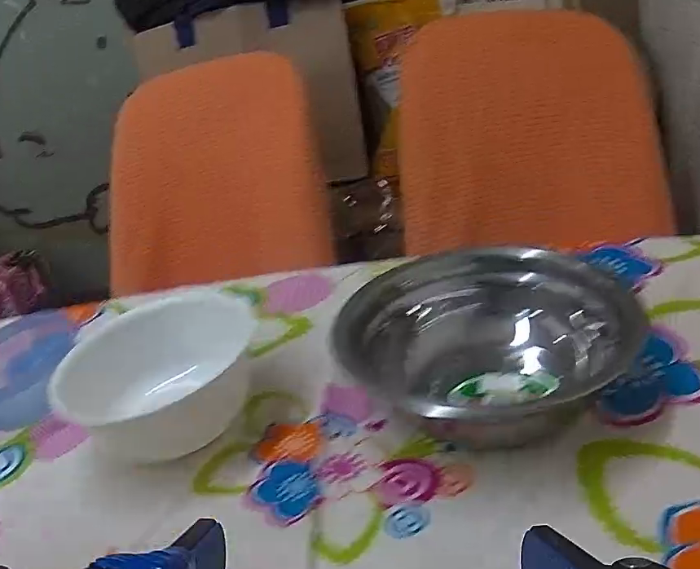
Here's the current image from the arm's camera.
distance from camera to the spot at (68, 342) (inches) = 13.5
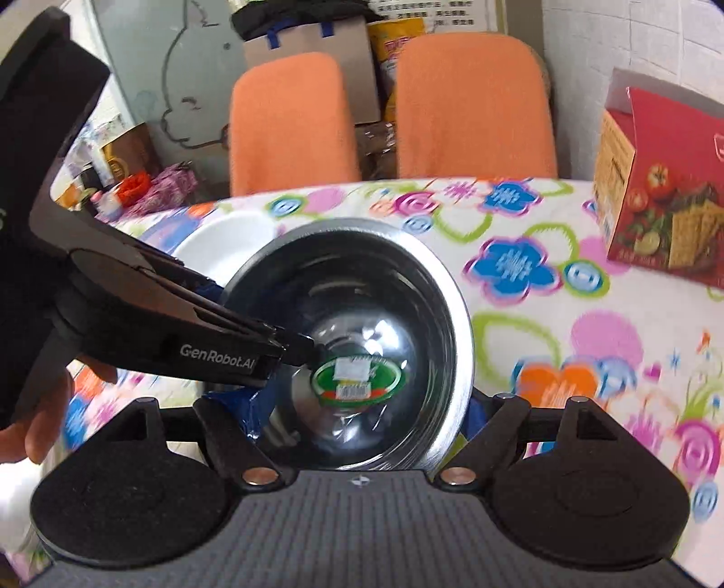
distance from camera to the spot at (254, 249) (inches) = 12.7
